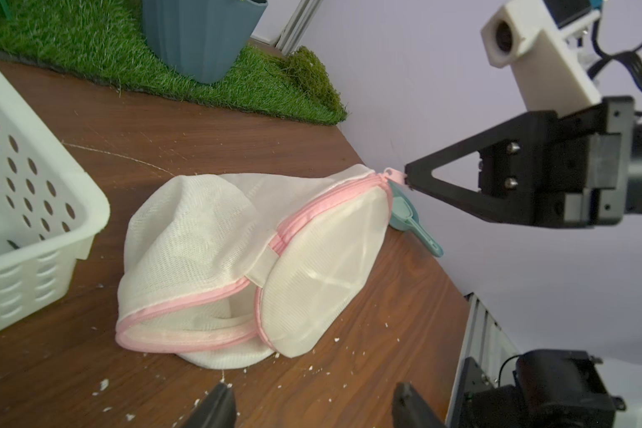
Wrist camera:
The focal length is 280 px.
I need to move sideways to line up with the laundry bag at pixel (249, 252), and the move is 4 centimetres left.
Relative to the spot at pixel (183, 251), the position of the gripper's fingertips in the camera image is lower.
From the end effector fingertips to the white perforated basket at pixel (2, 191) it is 21 centimetres.
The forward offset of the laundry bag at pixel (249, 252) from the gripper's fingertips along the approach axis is 9 centimetres.
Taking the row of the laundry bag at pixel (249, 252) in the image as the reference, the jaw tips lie below it.
